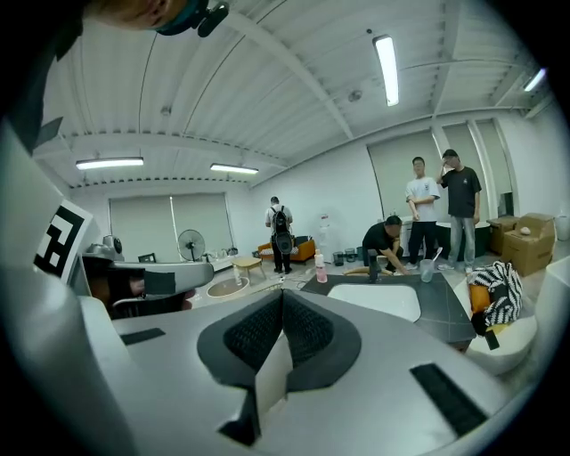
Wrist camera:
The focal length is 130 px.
> distance camera the pink bottle seen at 321,267
Answer in meters.
0.78 m
